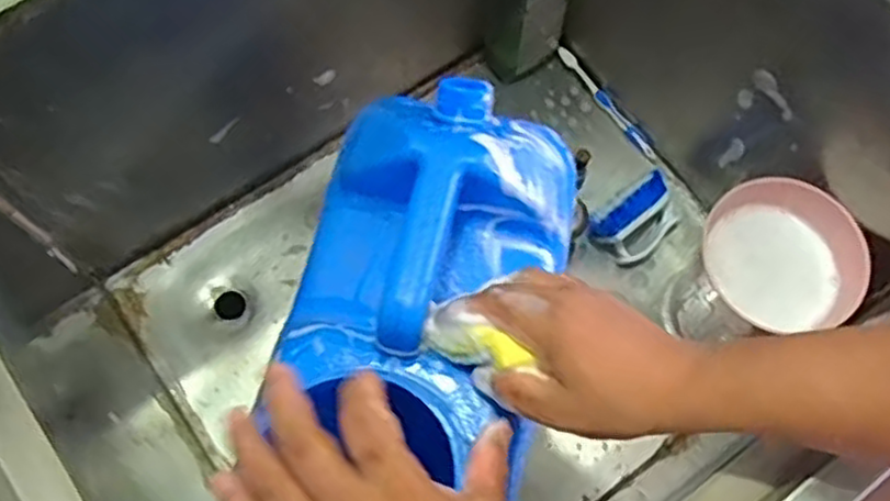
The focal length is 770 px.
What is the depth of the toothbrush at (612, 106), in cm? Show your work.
Opposite edges: (557, 48), (657, 161)
True size across the line of sight ≈ 18.3 cm
Size in pixels = √((657 − 557)² + (161 − 48)²) = 151 px
Distance = focal length × true size ÷ size in pixels = 770 × 18.3 ÷ 151 = 93.3 cm
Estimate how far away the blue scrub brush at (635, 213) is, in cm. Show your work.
Opposite edges: (586, 243), (668, 183)
True size across the line of sight ≈ 11.4 cm
Size in pixels = √((668 − 586)² + (243 − 183)²) = 102 px
Distance = focal length × true size ÷ size in pixels = 770 × 11.4 ÷ 102 = 86.1 cm
